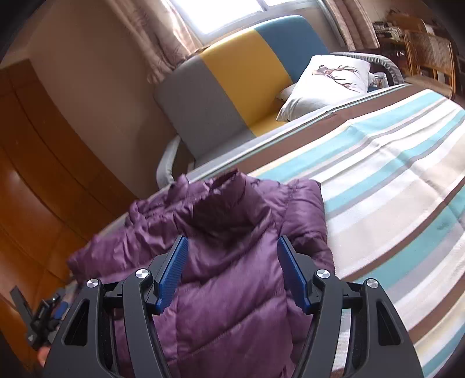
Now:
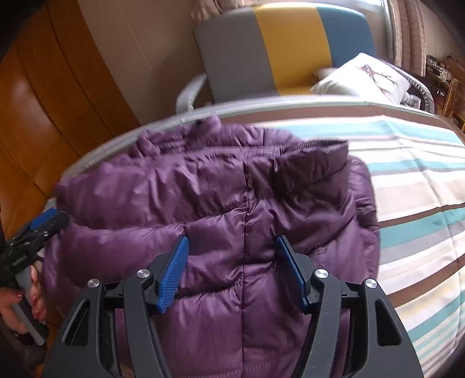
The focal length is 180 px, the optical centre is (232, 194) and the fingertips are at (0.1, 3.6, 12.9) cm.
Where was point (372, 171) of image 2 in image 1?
[348, 202]
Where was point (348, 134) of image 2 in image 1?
[315, 164]
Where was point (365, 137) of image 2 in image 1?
[334, 158]
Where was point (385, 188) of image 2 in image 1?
[368, 216]
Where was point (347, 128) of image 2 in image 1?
[312, 156]
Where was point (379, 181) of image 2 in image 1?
[360, 211]
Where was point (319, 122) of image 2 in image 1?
[280, 162]
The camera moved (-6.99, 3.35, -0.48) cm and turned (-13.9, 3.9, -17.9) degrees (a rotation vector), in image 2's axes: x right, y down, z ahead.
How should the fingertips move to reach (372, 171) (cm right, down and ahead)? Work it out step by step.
Same point in image 1: (348, 202)
Lens distortion: too large to triangulate
Depth: about 18.1 cm
Right of the camera: about 18.2 cm
Down from the camera: about -2.9 cm
From the fingertips = (right, down, depth) - fingertips = (18.2, -2.9, 18.1) - (0.1, 3.6, 12.9) = (18.1, -6.5, 5.2) cm
Would the fingertips close on that exact spot? no
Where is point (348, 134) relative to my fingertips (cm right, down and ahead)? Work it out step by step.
Same point in image 1: (315, 164)
Lens distortion: too large to triangulate
Depth: about 23.1 cm
Right of the camera: about 18.5 cm
Down from the camera: about -9.5 cm
From the fingertips = (right, down, depth) - fingertips = (18.5, -9.5, 23.1) - (0.1, 3.6, 12.9) = (18.4, -13.1, 10.2) cm
Would the fingertips close on that exact spot? no
